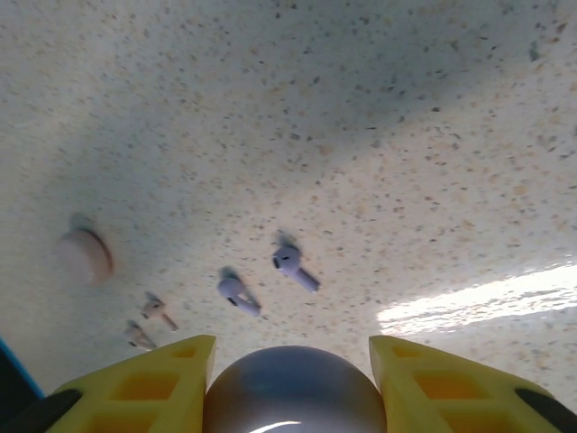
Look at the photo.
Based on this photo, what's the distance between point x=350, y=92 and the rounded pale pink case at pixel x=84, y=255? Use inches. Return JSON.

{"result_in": 9.6}

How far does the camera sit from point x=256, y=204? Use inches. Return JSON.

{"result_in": 7.9}

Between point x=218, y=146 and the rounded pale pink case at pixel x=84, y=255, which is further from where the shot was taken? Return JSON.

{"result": "rounded pale pink case at pixel x=84, y=255"}

